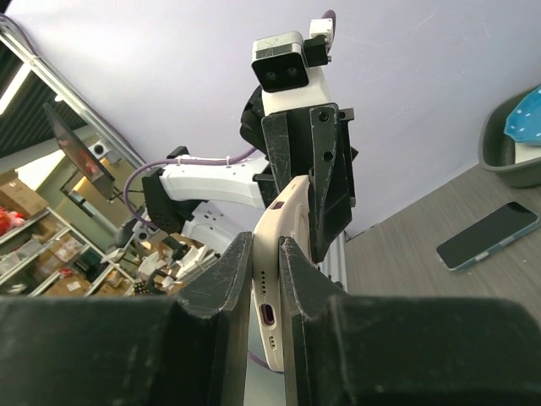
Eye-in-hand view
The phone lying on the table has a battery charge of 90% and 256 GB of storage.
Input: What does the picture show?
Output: A gripper in the foreground and a second robot arm's gripper both hold a cream-coloured phone or phone case above a table.
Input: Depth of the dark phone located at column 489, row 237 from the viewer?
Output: 52 cm
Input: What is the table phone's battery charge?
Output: 90%
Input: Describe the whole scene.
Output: Two robot grippers meet at a cream-coloured phone or phone case, seen edge-on in a tilted view. A dark-screened phone lies on the wood-look table to the right, near a grey bin with something blue in it. Behind the white robot arm is a cluttered room with shelves of boxes.
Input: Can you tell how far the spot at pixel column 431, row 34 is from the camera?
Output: 66 cm
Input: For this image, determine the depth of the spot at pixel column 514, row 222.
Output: 51 cm
